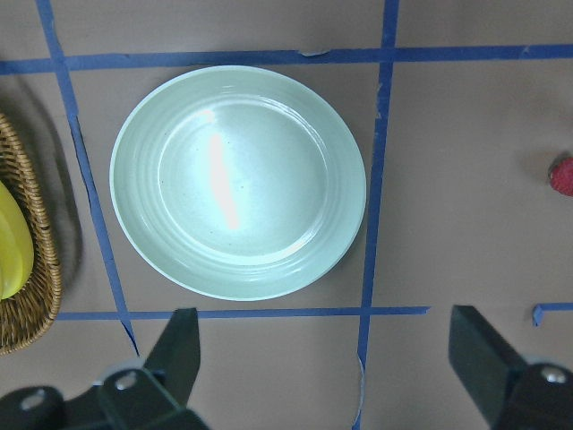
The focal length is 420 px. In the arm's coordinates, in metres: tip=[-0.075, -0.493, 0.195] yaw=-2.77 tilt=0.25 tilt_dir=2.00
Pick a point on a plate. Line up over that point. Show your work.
Plate: pixel (237, 178)
Where the gripper would land: (308, 157)
Gap right in the picture: about -0.057 m
Gap up in the picture: about -0.016 m
Picture right, in the arm's axes = (cos(yaw), sin(yaw)) = (cos(-2.77), sin(-2.77)) = (-0.932, -0.363)
Picture up, in the arm's axes = (-sin(yaw), cos(yaw)) = (0.363, -0.932)
Move = gap right * picture right + gap up * picture up = -0.057 * (-0.932, -0.363) + (-0.016) * (0.363, -0.932) = (0.047, 0.036) m
Goal = tip + move = (-0.075, -0.493) + (0.047, 0.036) = (-0.028, -0.457) m
Distance to move = sqrt(0.047^2 + 0.036^2) = 0.059 m
Lined up already (within 0.02 m)? 0.059 >= 0.02, so no
